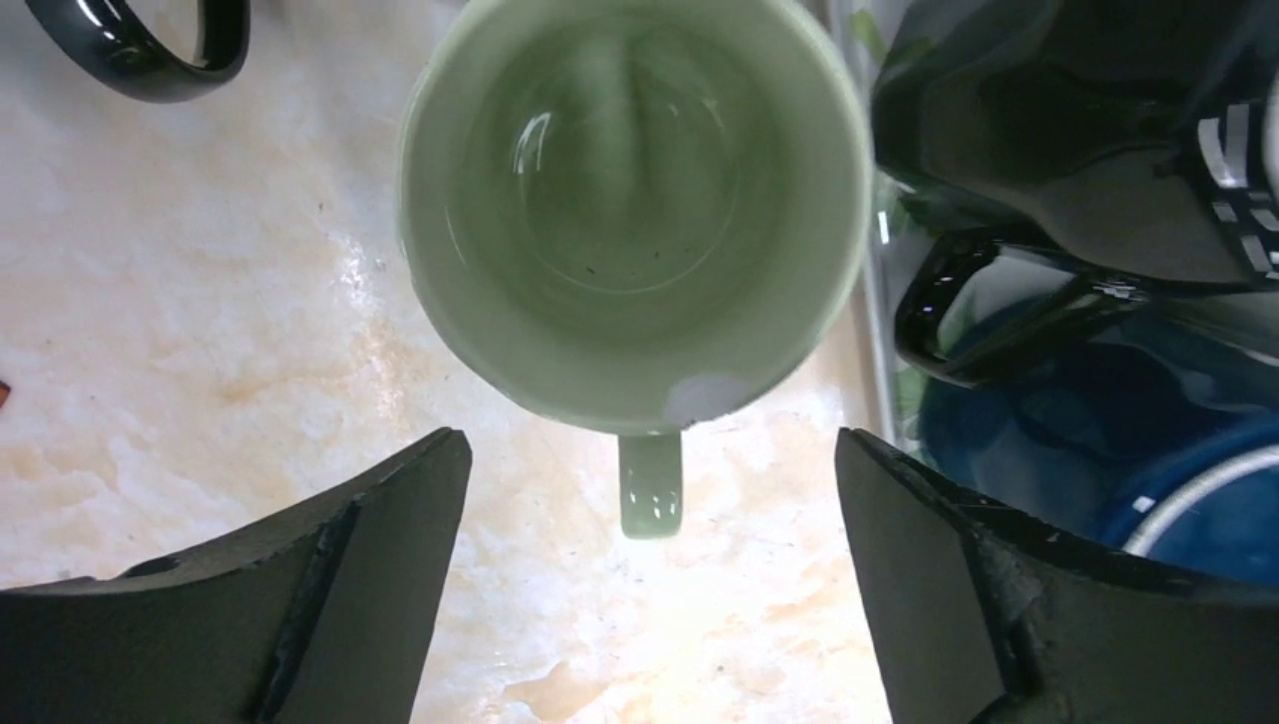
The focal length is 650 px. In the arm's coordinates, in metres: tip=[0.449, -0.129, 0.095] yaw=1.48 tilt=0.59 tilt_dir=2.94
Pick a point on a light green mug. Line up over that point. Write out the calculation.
Light green mug: at (637, 162)
Spot straight below the gripper: (650, 446)
Error right in the image ≈ 0.000 m
Error up in the image ≈ 0.062 m
Image right, in the arm's axes = (cos(yaw), sin(yaw)) = (cos(1.48), sin(1.48)) = (0.091, 0.996)
Image up, in the arm's axes = (-sin(yaw), cos(yaw)) = (-0.996, 0.091)
Move = error right * image right + error up * image up = 0.000 * (0.091, 0.996) + 0.062 * (-0.996, 0.091) = (-0.062, 0.006) m
New position = tip + move = (0.449, -0.129) + (-0.062, 0.006) = (0.387, -0.123) m
Distance to move = sqrt((-0.062)^2 + 0.006^2) = 0.062 m
Lined up already (within 0.02 m)? 0.062 >= 0.02, so no
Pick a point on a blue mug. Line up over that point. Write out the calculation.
Blue mug: at (1121, 441)
Spot straight below the gripper: (650, 446)
Error right in the image ≈ 0.111 m
Error up in the image ≈ -0.001 m
Image right, in the arm's axes = (cos(yaw), sin(yaw)) = (cos(1.48), sin(1.48)) = (0.091, 0.996)
Image up, in the arm's axes = (-sin(yaw), cos(yaw)) = (-0.996, 0.091)
Move = error right * image right + error up * image up = 0.111 * (0.091, 0.996) + (-0.001) * (-0.996, 0.091) = (0.011, 0.110) m
New position = tip + move = (0.449, -0.129) + (0.011, 0.110) = (0.460, -0.019) m
Distance to move = sqrt(0.011^2 + 0.110^2) = 0.111 m
Lined up already (within 0.02 m)? 0.111 >= 0.02, so no
